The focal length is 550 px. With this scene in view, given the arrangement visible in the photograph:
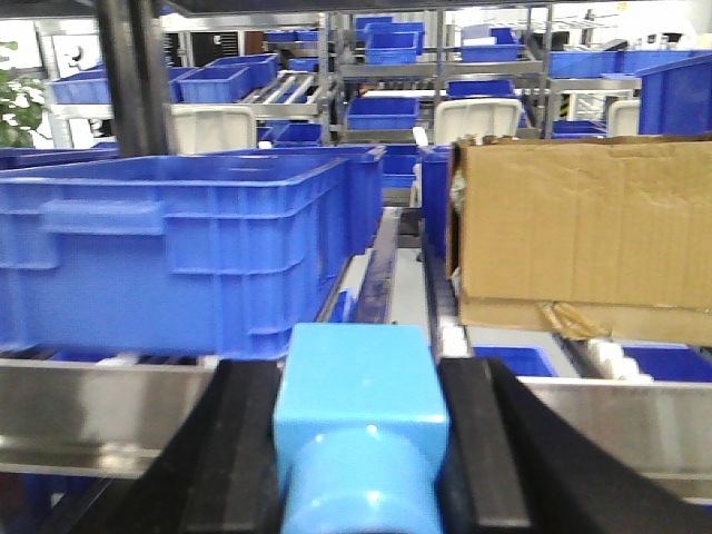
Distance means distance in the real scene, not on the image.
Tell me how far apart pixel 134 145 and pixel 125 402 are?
0.73m

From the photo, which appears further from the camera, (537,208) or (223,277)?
(537,208)

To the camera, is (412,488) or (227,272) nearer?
(412,488)

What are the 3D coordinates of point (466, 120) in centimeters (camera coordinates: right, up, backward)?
(49.1, 56.9, -244.8)

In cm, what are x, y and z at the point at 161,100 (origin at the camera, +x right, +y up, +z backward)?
(-36.3, 27.8, -103.8)

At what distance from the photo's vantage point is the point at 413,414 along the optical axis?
8.8cm

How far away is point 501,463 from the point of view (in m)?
0.08

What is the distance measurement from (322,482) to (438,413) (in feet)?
0.07

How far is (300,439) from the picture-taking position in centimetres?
8.7

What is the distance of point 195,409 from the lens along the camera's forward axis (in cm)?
9.3

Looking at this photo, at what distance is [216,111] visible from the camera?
8.053 feet

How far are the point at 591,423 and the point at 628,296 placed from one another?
150mm

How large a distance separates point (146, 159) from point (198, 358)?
1.642ft

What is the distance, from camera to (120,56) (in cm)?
99.3

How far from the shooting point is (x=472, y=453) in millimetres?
82

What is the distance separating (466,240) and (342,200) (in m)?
0.32

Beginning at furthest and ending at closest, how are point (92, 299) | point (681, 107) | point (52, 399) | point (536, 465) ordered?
point (681, 107), point (92, 299), point (52, 399), point (536, 465)

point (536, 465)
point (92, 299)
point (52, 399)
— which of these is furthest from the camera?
point (92, 299)

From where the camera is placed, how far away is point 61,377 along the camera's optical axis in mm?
427

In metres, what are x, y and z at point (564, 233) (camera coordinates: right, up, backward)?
(0.196, 0.015, -0.519)

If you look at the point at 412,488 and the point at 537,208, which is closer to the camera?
the point at 412,488

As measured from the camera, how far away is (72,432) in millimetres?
433

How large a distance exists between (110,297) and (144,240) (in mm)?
64
